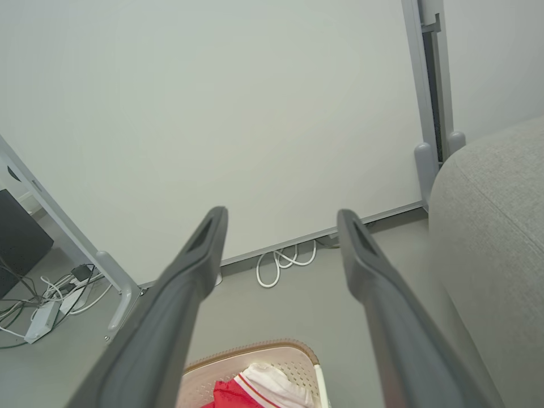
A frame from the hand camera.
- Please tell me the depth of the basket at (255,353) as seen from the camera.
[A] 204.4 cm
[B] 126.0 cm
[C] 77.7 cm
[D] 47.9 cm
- [D]
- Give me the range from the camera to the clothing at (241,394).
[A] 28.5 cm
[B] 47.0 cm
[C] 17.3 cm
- [B]
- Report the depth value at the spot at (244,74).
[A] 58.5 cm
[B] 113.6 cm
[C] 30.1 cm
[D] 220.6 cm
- [A]
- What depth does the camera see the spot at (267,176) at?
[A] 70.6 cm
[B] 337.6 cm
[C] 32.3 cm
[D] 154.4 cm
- [A]
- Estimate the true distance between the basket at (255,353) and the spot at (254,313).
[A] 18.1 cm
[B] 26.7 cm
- [B]
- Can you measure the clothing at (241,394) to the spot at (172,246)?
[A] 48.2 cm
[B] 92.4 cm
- [A]
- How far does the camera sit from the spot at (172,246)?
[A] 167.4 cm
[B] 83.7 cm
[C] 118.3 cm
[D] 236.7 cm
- [B]
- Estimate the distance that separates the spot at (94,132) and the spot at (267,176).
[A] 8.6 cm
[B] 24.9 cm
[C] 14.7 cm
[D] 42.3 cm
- [D]
